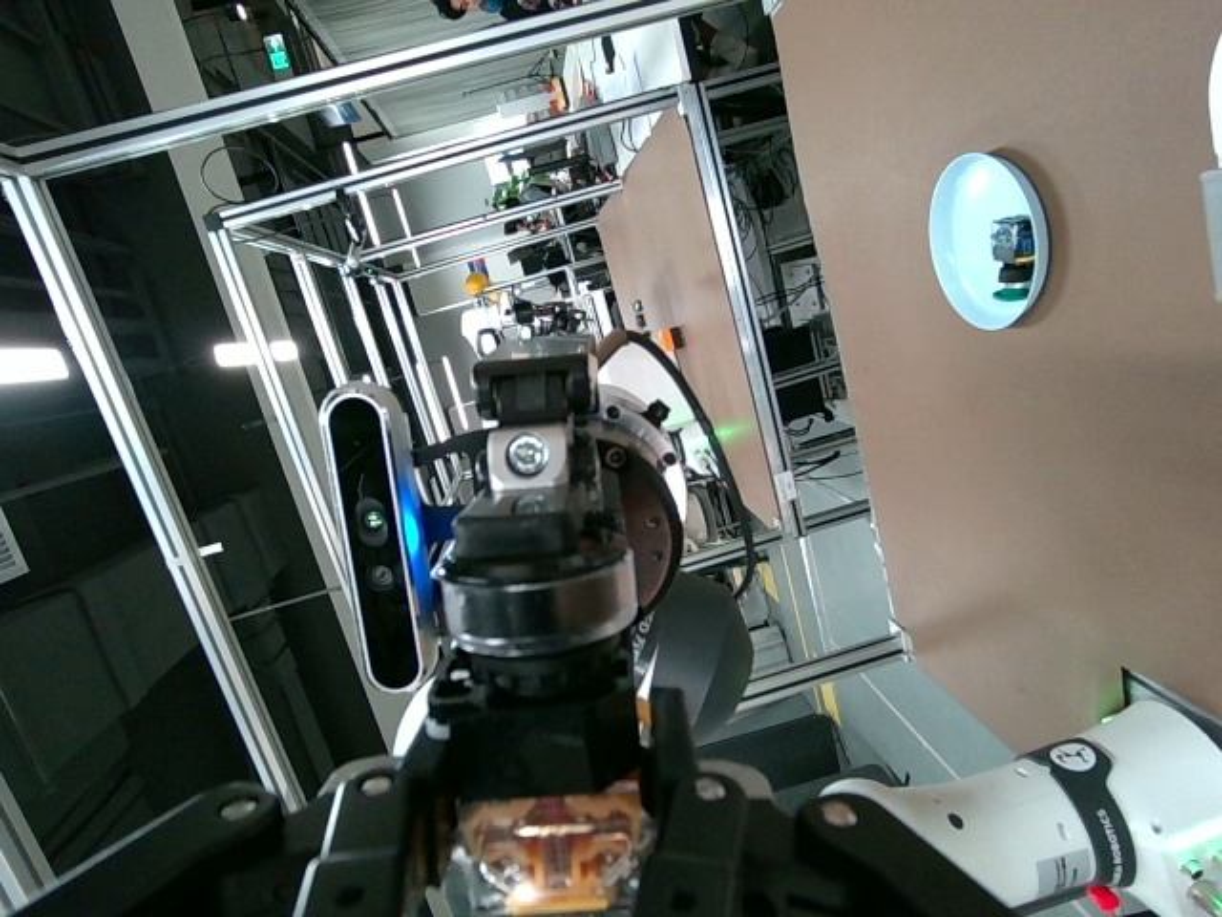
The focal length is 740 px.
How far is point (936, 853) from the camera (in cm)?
10.1
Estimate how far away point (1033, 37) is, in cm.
64.5
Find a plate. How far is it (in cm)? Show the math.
Location: (986, 214)
Edge pixels: (981, 152), (997, 329)
Span in pixels = √((997 - 981)² + (329 - 152)²) = 178 px
Physical span ≈ 18.1 cm
Distance = focal length · physical span / span in pixels = 740 · 18.1 / 178 = 75.2 cm
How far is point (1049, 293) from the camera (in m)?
0.716
